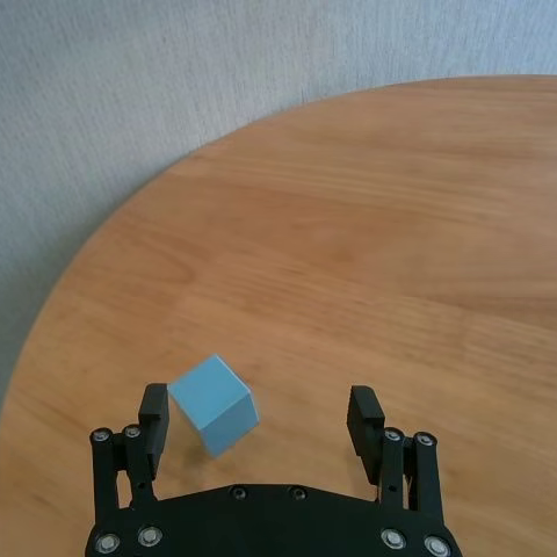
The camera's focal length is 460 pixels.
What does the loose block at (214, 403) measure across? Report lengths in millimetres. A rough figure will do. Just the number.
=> 30
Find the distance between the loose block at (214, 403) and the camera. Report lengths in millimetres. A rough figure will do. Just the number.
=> 210
